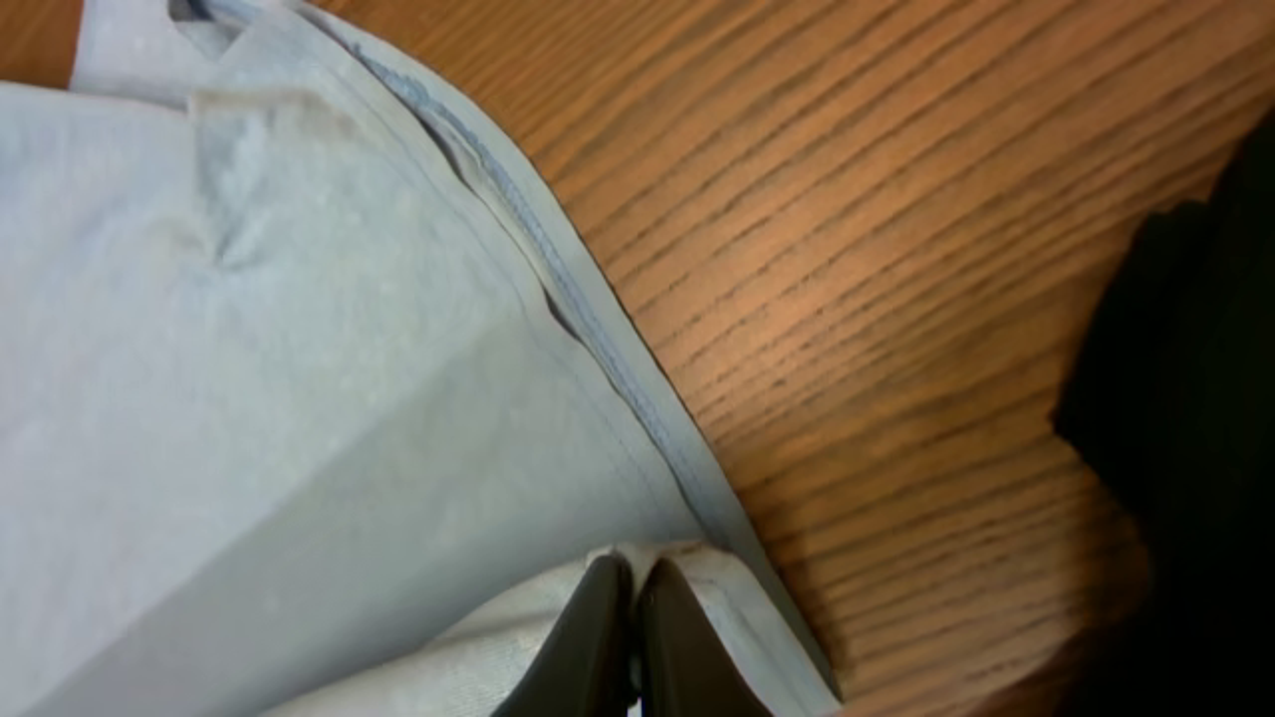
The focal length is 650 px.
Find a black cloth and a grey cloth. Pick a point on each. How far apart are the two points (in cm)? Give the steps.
Black cloth: pixel (1166, 407), depth ~ 14.3 cm
Grey cloth: pixel (325, 439), depth ~ 24.3 cm
Offset in the image plane ~ 23.6 cm
Depth offset = 24.3 - 14.3 = 10.0 cm
Total distance = sqrt(offset in the image plane**2 + depth offset**2) = sqrt(23.6**2 + 10.0**2) = 25.6 cm
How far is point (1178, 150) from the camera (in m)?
0.156
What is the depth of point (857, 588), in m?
0.185
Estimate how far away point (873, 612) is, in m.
0.184
